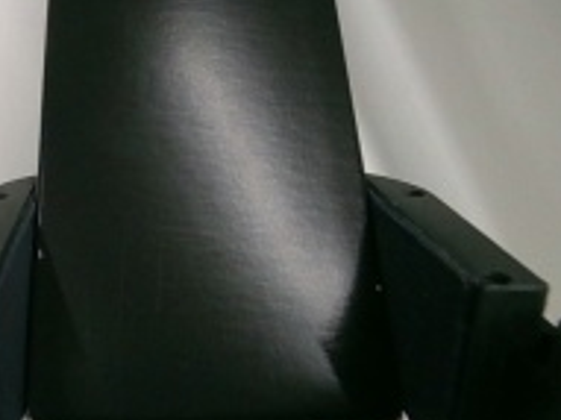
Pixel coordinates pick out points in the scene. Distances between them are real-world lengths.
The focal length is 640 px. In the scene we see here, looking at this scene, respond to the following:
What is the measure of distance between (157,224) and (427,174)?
0.128 meters

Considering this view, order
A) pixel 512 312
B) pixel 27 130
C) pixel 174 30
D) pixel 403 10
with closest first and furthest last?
1. pixel 512 312
2. pixel 174 30
3. pixel 27 130
4. pixel 403 10

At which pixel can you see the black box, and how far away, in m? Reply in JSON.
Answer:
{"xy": [198, 121], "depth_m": 0.096}

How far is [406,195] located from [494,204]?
10.9 cm

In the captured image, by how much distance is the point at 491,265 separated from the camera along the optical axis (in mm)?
79

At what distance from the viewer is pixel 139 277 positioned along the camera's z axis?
8.6 cm

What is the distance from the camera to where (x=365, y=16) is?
20.5 centimetres

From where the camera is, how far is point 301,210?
0.312 feet

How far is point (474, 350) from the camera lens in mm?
77

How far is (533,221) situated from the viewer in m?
0.191

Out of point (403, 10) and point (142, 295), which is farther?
point (403, 10)

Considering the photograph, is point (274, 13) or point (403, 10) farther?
point (403, 10)

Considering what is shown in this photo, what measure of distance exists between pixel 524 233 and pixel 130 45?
0.136m

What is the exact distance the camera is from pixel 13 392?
0.243ft

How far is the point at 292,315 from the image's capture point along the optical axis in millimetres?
90

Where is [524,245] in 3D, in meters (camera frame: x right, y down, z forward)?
(0.066, 0.009, 0.196)

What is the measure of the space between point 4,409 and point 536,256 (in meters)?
0.159

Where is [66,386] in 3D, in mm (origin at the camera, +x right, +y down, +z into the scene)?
(-28, 23, 80)
